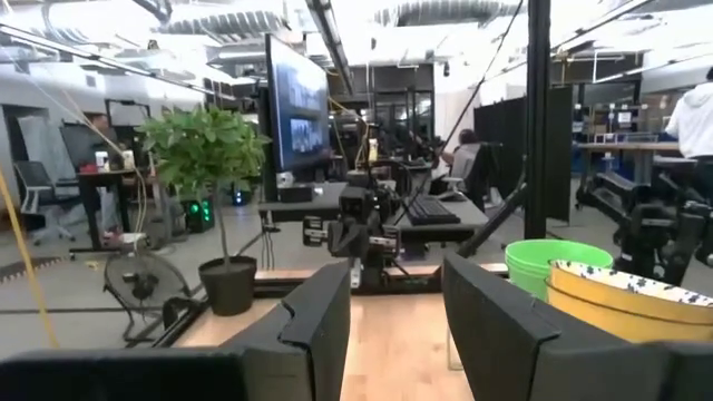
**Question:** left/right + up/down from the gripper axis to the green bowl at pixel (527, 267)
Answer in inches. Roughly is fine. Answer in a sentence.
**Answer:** To line the gripper up with the green bowl at pixel (527, 267) in its own frame, it should move 7 inches right and 6 inches down.

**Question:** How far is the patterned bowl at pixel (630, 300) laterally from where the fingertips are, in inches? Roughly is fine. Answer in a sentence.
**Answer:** The side-to-side move that centers the gripper on the patterned bowl at pixel (630, 300) is 7 inches right.

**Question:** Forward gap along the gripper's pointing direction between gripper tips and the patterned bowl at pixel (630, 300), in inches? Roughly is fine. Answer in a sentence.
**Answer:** Along the gripper's pointing direction, the patterned bowl at pixel (630, 300) lies ahead of the fingertips by 5 inches.

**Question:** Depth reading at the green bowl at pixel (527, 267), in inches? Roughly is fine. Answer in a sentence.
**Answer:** The range from the camera to the green bowl at pixel (527, 267) is 17 inches.

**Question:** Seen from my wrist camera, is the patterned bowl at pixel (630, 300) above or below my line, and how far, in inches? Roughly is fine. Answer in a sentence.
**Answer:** In the end effector frame, the vertical misalignment between the approach axis and the patterned bowl at pixel (630, 300) is 4 inches down.

